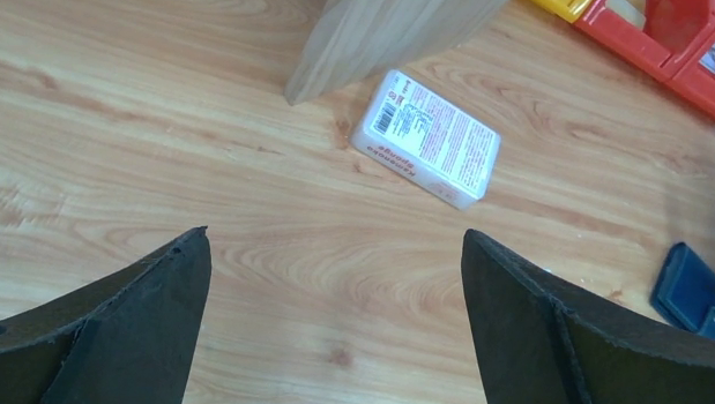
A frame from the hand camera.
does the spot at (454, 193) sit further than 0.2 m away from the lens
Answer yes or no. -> Yes
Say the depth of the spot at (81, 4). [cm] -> 34.3
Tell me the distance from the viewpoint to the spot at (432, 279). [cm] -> 38.8
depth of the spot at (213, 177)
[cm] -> 34.5
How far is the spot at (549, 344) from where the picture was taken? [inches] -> 3.5
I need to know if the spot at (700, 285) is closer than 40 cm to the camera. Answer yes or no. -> No
